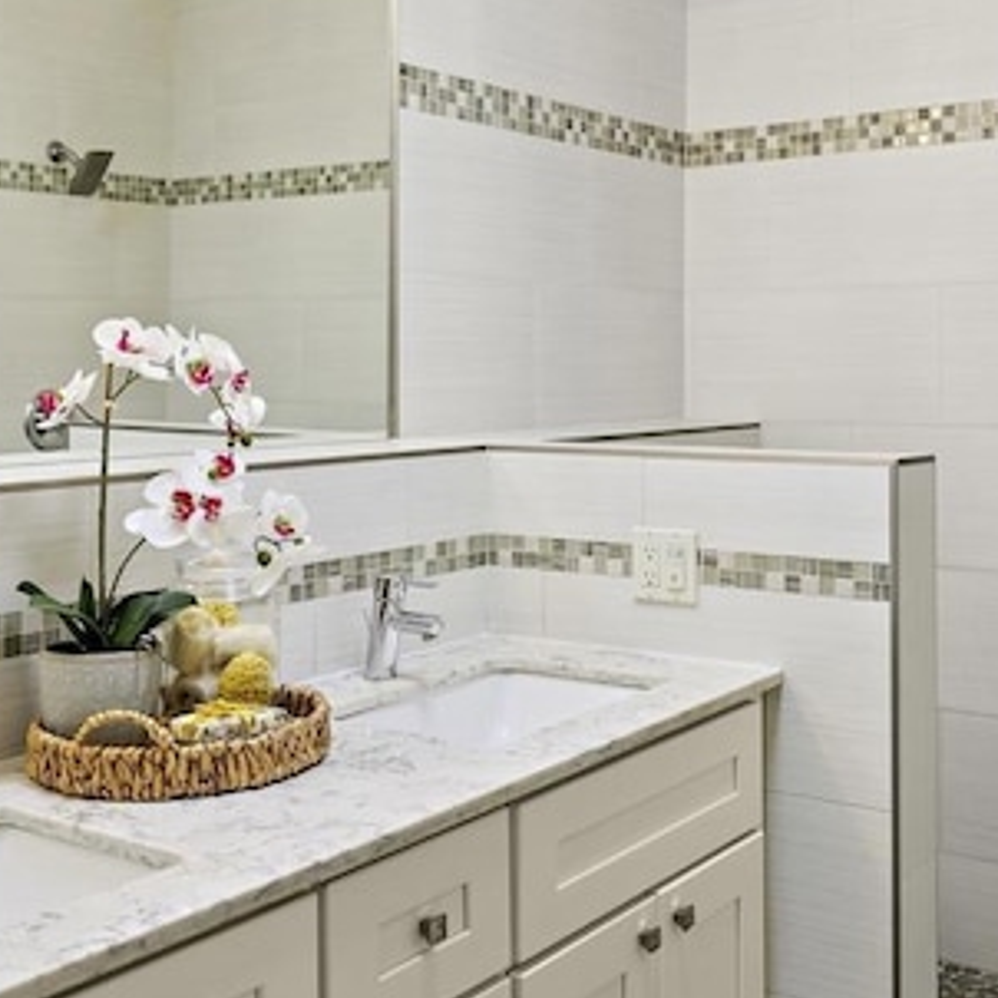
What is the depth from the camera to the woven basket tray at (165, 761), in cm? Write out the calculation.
Edges: (24, 772), (333, 729)
Actual size parallel to the image plane ≈ 34.7 cm
Apparent size = √((333 - 24)² + (772 - 729)²) = 312 px
Focal length ≈ 1460 px
Depth = focal length · actual size / apparent size = 1460 · 34.7 / 312 = 162.4 cm
